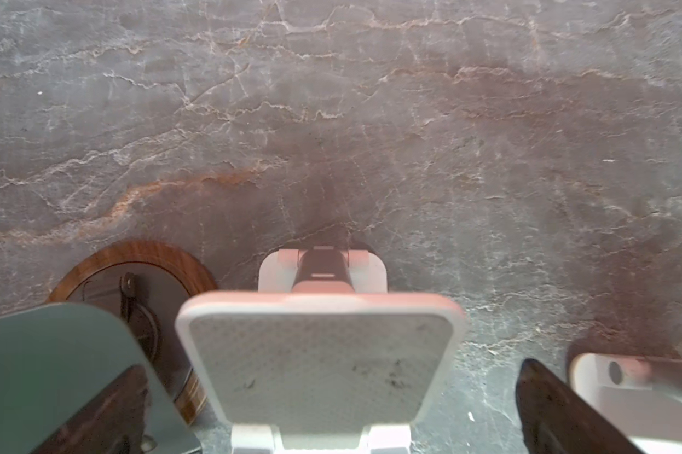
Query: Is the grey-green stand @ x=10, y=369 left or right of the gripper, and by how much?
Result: Left: 9.5 centimeters
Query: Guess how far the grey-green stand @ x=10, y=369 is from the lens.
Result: 11.0 centimeters
